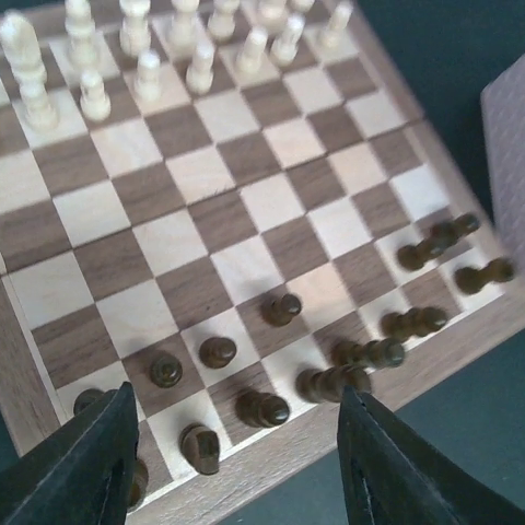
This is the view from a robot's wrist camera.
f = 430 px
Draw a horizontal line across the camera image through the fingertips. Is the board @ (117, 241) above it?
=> yes
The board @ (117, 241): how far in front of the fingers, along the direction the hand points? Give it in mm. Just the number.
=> 126
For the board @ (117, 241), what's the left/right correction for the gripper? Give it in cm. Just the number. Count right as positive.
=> -6.2
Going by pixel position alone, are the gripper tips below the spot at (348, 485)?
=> no
